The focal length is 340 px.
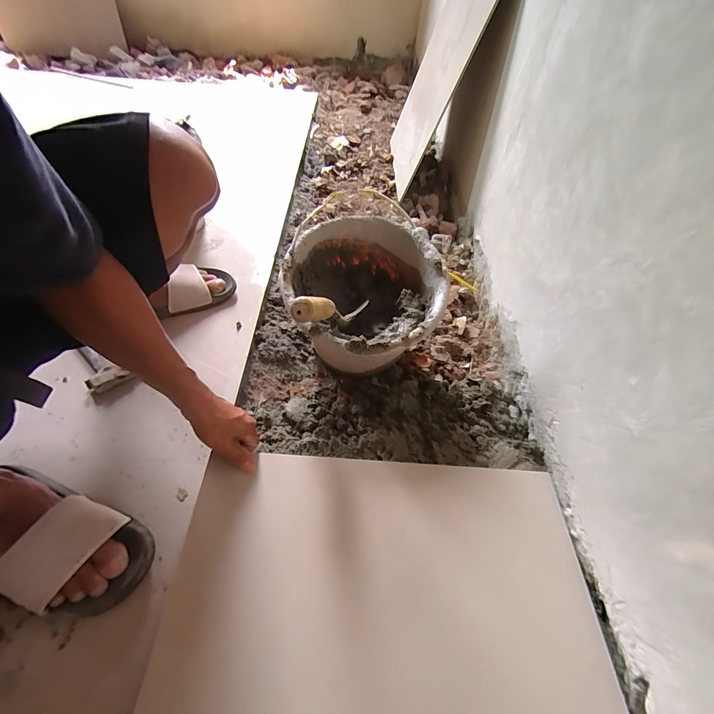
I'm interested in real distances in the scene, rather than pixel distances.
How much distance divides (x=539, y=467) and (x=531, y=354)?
19.1 cm

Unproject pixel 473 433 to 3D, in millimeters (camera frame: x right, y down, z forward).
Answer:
(201, 132, 591)

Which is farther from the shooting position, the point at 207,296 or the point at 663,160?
the point at 207,296

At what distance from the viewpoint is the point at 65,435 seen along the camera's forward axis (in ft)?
1.741

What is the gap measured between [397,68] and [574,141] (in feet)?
5.681

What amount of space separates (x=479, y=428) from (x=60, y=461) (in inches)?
25.82

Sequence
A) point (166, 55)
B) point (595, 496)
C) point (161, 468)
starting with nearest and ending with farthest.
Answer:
point (595, 496), point (161, 468), point (166, 55)

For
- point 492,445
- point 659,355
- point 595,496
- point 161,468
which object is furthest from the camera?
point 492,445

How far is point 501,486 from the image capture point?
51.2cm

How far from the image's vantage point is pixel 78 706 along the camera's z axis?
1.166 feet

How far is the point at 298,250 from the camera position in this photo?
58.9 cm

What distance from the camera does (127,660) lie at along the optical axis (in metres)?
0.379

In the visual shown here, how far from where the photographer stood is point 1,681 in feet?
1.176

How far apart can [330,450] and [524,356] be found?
1.280ft

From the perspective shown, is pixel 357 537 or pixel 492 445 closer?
pixel 357 537

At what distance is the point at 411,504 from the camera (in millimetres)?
495

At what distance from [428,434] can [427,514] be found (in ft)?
0.427

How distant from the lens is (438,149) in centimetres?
133.3

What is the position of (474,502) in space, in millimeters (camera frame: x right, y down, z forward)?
(170, 211, 498)

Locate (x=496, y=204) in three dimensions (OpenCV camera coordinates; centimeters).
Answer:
(31.1, -34.0, 76.6)

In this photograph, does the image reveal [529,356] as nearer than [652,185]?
No

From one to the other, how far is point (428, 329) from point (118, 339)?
1.288 feet

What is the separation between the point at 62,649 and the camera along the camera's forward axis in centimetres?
37.6
